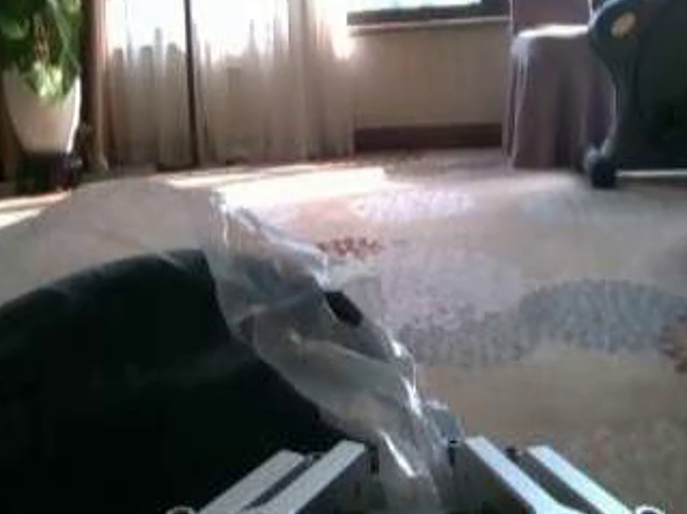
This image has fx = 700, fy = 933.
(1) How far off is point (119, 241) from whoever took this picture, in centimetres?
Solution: 22.5 cm
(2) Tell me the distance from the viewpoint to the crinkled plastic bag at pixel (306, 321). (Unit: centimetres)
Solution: 22.4 cm
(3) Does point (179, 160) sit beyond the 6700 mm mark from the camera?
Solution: no
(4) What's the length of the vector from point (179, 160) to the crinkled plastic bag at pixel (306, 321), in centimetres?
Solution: 350.4 cm
